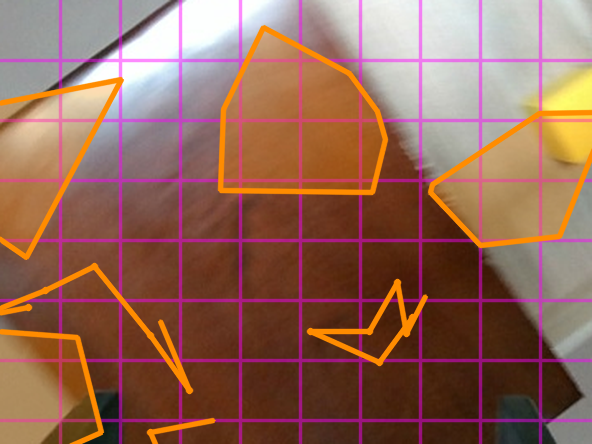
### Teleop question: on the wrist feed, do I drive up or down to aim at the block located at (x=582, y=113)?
up

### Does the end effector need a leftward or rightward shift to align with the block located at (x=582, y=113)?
right

